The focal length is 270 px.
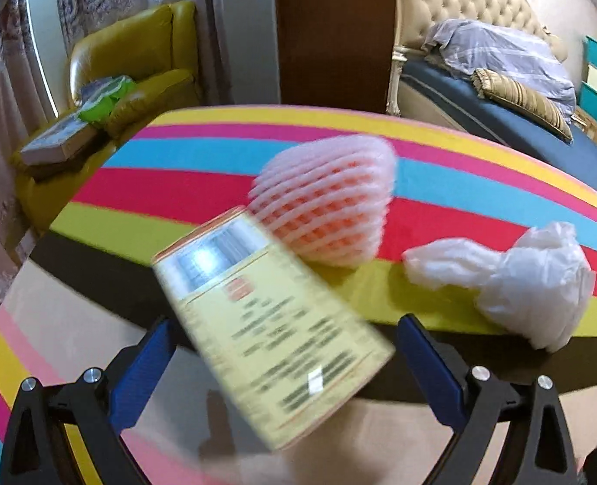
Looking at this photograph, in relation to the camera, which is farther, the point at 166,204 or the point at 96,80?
the point at 96,80

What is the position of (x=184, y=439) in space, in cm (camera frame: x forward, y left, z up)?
(9.9, 5.7, -10.0)

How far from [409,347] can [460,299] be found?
0.259 ft

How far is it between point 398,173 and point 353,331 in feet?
0.612

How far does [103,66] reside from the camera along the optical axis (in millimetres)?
887

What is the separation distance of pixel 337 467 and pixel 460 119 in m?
1.387

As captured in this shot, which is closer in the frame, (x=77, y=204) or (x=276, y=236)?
(x=276, y=236)

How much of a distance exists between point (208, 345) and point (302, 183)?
0.292 feet

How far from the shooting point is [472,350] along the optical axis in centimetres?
12.5

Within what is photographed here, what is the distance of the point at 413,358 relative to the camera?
0.093 metres

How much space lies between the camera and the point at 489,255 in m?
0.125

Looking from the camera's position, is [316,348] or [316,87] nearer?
[316,348]

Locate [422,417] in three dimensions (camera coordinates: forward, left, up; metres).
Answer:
(0.105, -0.065, -0.090)

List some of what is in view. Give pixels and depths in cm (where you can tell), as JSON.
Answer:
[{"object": "yellow armchair", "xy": [132, 67], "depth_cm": 94.0}, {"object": "pink foam fruit net", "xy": [328, 201]}, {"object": "crumpled white plastic bag", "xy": [523, 275]}, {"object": "yellow cardboard box", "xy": [276, 332], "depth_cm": 8.9}]

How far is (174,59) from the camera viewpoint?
99.9cm

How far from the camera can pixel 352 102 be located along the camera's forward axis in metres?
0.595

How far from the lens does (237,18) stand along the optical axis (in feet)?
3.189

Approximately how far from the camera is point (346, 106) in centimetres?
60.0
